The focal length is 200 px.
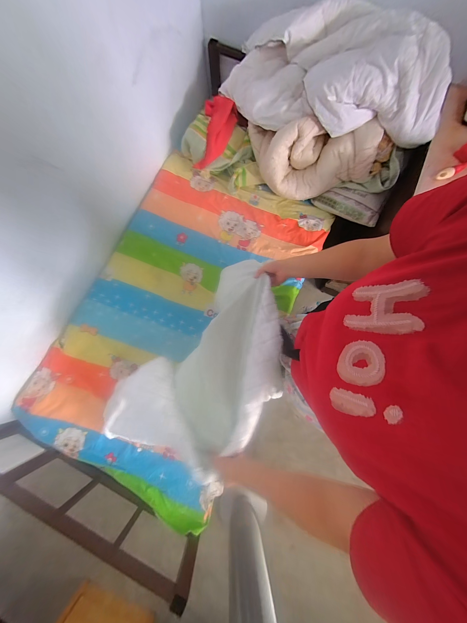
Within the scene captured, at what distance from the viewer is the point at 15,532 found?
122.6cm

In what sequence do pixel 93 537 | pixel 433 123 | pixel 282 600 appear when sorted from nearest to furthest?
pixel 93 537
pixel 433 123
pixel 282 600

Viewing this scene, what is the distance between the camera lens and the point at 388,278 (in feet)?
0.764

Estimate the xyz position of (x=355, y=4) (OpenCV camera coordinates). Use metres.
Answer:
(0.451, -1.136, 0.740)

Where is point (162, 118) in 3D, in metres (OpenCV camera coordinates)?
(-0.379, -1.024, 1.062)

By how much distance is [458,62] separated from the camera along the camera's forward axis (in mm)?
749

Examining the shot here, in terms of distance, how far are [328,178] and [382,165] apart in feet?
0.733

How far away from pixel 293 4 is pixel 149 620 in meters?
3.103

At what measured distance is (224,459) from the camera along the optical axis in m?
0.523

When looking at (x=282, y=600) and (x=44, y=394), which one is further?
(x=282, y=600)

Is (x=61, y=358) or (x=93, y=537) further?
(x=61, y=358)

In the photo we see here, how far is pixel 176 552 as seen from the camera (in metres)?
1.228

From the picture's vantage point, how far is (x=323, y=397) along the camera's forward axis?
263 millimetres

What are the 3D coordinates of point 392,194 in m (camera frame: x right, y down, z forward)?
(0.747, -0.550, 0.938)

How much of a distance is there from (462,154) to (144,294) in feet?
4.538

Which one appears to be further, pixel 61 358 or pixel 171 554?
pixel 171 554

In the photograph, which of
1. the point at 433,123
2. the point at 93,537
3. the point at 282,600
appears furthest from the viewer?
the point at 282,600

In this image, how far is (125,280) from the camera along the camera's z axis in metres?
0.945

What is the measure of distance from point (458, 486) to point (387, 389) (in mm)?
79

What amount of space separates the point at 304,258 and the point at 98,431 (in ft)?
3.333

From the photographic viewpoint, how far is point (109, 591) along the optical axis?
3.845 feet

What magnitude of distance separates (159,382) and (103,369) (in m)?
0.441

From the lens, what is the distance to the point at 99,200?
3.359 ft
